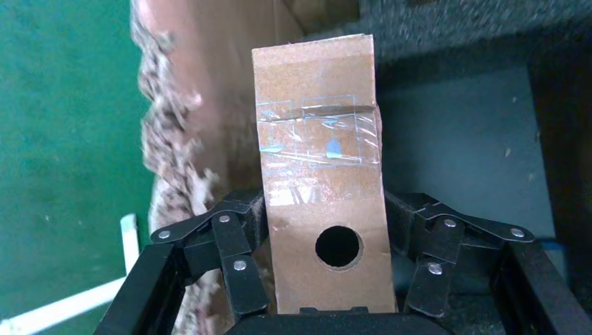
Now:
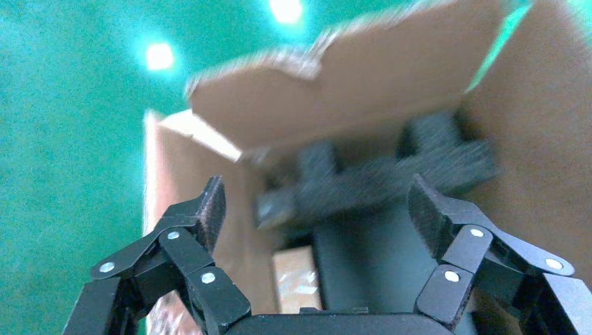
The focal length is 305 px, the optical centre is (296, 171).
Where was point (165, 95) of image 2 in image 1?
out of view
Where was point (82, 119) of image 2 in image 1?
out of view
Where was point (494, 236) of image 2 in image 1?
on the gripper
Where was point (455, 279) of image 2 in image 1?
on the gripper
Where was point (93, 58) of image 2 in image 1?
out of view
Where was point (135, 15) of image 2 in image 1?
out of view
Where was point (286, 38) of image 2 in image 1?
out of view
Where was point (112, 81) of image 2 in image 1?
out of view
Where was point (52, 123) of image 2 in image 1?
out of view
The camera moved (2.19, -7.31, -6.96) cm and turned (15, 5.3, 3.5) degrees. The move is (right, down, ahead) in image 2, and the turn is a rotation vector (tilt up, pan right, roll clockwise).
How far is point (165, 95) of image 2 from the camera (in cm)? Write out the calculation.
In image 1: out of view, so can't triangulate
Depth by eye ≈ 46.9 cm
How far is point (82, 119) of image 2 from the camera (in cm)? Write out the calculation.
In image 1: out of view, so can't triangulate
Depth by eye ≈ 50.0 cm
